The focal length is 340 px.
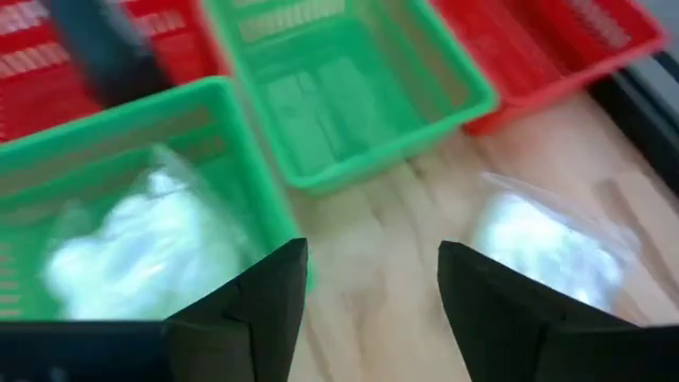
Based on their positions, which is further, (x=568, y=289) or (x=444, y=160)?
(x=444, y=160)

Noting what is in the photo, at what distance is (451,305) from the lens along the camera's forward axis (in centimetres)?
9.4

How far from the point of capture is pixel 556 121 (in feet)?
0.77

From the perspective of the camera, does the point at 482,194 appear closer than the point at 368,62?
Yes

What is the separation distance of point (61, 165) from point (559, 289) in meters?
0.26

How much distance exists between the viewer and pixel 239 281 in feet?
0.24

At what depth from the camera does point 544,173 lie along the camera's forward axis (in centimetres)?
22.0

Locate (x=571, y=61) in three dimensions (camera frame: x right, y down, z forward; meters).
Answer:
(0.163, -0.093, 0.240)

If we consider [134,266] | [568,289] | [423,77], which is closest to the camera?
[134,266]

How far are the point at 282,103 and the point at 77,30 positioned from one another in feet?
0.37

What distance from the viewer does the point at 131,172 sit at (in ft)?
0.61

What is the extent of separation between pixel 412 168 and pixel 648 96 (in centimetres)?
16.2

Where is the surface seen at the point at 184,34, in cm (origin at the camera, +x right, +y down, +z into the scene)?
(-11.3, -11.4, 24.5)

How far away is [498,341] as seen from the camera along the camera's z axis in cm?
7.2

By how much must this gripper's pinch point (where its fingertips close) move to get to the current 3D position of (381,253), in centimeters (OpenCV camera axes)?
(1.3, 1.6, 8.8)

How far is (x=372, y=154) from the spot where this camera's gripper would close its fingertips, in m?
0.06

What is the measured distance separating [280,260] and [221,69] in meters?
0.13

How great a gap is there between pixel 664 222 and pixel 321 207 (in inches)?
8.31

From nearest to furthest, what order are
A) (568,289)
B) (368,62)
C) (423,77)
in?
(568,289), (423,77), (368,62)

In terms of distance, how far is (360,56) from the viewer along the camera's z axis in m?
0.25

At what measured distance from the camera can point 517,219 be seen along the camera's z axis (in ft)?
0.60

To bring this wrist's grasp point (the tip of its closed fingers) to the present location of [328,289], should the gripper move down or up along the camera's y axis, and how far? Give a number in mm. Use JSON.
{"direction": "down", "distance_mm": 35}

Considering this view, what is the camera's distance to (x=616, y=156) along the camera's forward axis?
8.89 inches

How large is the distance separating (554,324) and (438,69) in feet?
0.56

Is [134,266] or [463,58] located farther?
[463,58]

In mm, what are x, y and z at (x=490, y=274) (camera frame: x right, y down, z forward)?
(34, 19, 78)

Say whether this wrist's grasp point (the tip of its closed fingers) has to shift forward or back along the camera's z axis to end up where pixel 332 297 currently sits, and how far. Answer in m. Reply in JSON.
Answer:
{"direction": "forward", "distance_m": 0.078}
